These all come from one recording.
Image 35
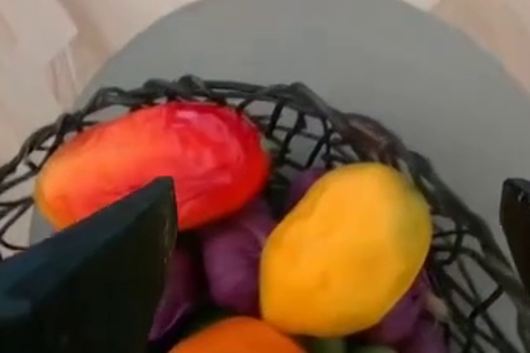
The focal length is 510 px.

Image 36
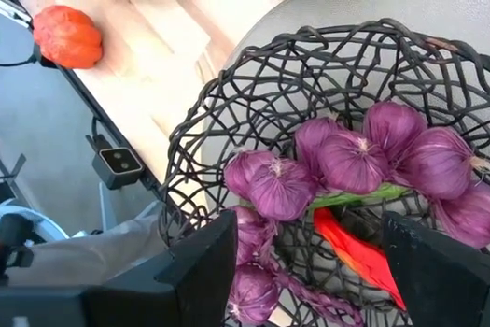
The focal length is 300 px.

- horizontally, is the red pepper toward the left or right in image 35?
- Left
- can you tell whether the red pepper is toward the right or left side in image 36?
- Right
